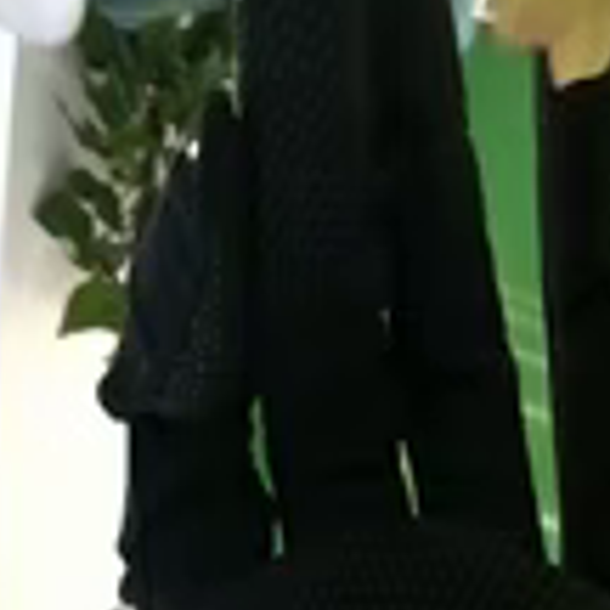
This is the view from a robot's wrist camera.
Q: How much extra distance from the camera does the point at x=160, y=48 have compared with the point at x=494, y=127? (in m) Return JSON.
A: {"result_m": 1.40}
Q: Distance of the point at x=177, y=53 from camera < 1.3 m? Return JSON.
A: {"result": false}
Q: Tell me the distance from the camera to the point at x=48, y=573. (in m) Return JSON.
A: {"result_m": 3.09}
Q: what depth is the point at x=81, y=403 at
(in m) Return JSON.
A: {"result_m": 3.11}
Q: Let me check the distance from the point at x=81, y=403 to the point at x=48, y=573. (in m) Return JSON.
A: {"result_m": 0.43}
